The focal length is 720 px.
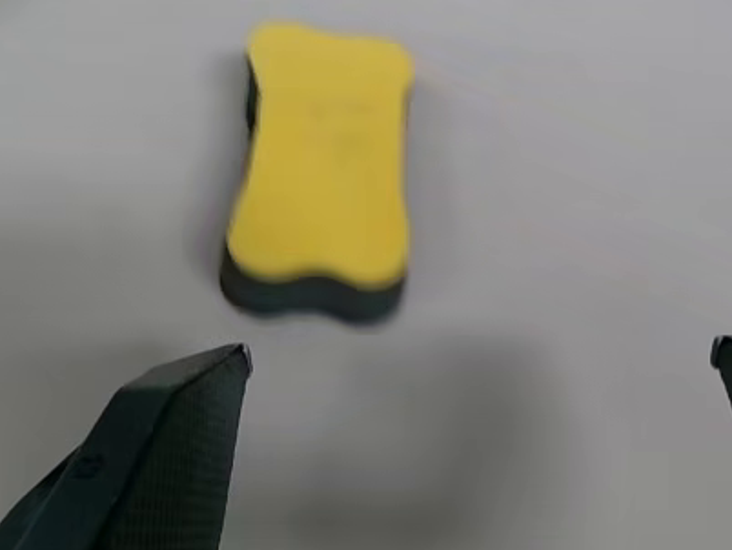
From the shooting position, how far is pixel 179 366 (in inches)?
3.60

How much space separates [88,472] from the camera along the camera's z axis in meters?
0.068

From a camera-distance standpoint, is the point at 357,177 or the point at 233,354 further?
the point at 357,177

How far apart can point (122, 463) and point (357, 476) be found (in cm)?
7.2

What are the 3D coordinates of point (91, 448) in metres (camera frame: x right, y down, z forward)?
(-0.027, 0.017, 0.070)

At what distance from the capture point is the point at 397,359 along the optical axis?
14.9cm

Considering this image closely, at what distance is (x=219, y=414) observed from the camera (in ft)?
0.305

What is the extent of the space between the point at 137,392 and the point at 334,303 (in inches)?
2.81

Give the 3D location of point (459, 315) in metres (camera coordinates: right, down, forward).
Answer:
(0.021, 0.009, 0.156)

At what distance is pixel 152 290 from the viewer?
5.83 inches

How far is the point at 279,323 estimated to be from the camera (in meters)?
0.149

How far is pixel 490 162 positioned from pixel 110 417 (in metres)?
0.125

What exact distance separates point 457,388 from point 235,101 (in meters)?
0.087

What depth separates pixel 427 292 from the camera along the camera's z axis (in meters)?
0.158

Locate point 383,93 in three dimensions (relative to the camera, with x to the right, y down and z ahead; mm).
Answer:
(4, -41, 166)

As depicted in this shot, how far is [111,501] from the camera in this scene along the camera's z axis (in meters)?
0.064

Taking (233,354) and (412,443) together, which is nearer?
(233,354)

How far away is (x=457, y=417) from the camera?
0.144m

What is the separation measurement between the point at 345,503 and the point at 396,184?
66 millimetres

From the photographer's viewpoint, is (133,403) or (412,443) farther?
(412,443)

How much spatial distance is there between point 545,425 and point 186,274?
80mm
